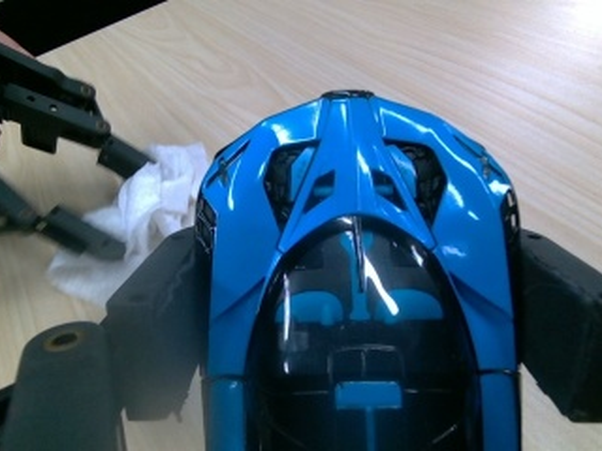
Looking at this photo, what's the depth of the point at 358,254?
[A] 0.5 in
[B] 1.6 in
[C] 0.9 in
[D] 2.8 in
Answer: D
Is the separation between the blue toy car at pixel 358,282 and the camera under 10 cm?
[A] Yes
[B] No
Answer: A
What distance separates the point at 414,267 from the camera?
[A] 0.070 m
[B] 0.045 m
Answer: A
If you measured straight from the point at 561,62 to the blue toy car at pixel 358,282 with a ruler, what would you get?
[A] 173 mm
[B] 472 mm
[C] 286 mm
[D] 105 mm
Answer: C
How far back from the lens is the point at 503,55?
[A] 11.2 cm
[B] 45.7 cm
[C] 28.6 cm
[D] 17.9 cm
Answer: C
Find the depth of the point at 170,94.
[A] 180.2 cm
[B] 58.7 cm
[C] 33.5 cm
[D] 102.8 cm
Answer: C
